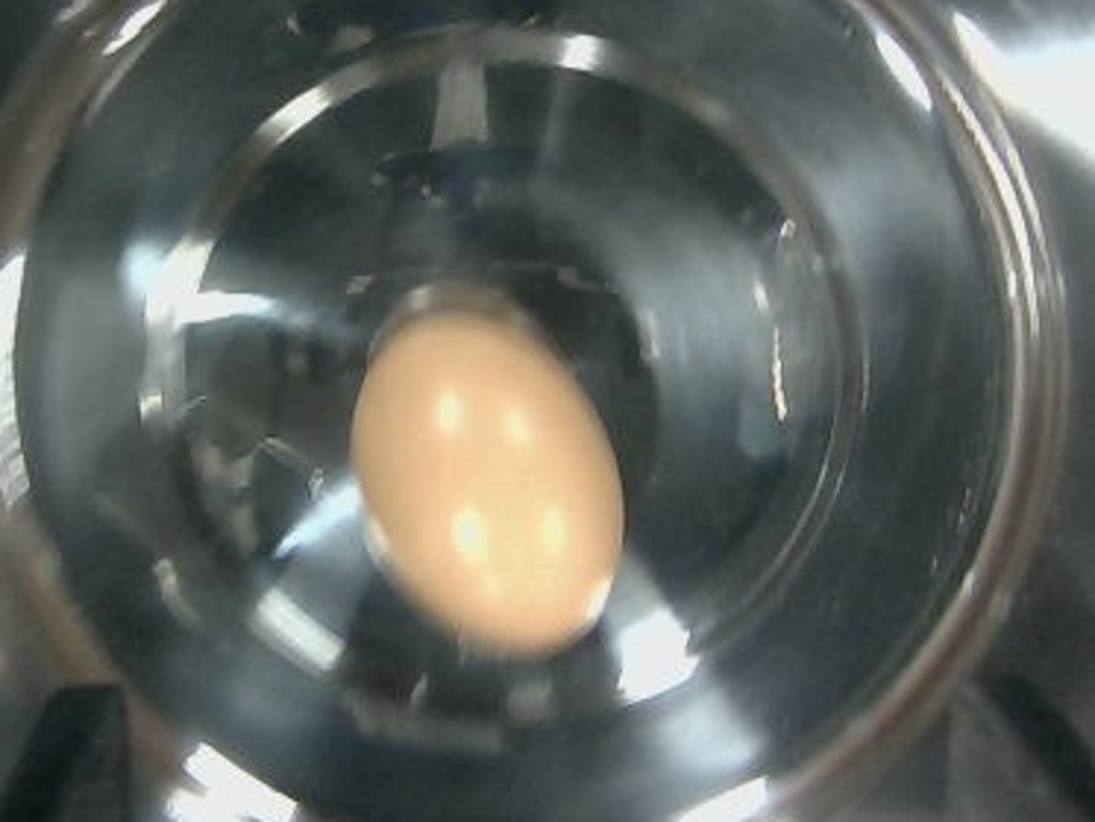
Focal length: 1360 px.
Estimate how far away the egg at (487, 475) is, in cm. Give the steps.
True span ≈ 6.3 cm
Opposite edges: (448, 312), (530, 654)
Span in pixels = √((530 − 448)² + (654 − 312)²) = 352 px
Distance = focal length × true span ÷ span in pixels = 1360 × 6.3 ÷ 352 = 24.3 cm
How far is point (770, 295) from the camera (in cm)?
24.9
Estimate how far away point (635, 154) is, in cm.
24.6
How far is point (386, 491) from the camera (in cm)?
23.8
